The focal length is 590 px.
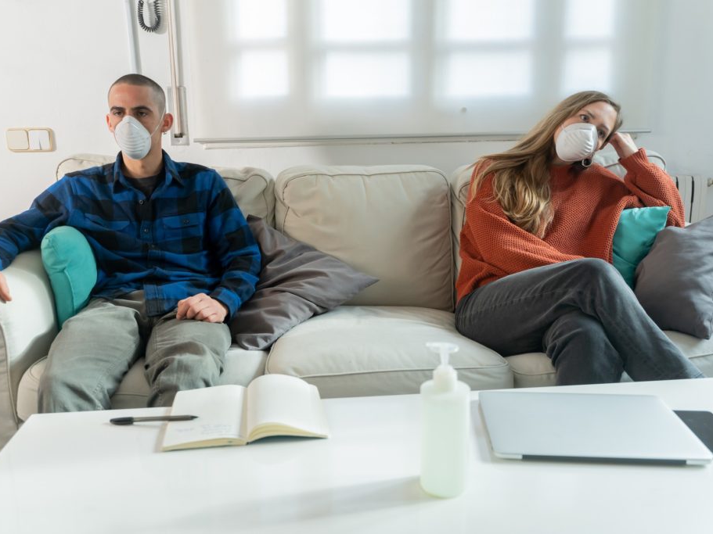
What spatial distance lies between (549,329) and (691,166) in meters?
1.43

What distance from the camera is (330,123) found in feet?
7.32

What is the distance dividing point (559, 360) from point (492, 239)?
405mm

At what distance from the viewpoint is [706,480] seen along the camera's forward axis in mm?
753

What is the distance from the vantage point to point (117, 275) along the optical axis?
5.29 ft

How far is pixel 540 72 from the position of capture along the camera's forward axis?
2242 millimetres

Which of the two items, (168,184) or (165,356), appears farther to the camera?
(168,184)

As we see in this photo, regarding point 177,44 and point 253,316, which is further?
point 177,44

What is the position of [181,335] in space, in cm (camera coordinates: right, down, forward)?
(-42, 16, 139)

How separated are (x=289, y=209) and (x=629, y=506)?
4.64 ft

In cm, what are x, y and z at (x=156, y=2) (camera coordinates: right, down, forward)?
(-72, -94, 209)

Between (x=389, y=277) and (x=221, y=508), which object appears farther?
(x=389, y=277)

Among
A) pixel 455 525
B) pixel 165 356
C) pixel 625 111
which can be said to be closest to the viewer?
pixel 455 525

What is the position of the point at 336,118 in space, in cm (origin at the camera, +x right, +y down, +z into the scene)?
(-8, -56, 223)

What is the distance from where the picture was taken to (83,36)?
2.09m

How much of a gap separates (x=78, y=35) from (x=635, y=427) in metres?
2.14

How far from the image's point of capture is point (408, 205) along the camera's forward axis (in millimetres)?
1910

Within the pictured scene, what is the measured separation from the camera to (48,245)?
4.81ft

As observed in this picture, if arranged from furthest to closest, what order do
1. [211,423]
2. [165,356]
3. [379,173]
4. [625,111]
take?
1. [625,111]
2. [379,173]
3. [165,356]
4. [211,423]

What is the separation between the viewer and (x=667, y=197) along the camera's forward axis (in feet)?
5.85

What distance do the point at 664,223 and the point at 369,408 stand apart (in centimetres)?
116

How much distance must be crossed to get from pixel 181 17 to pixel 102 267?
103cm

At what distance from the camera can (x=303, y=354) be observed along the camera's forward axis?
137 centimetres
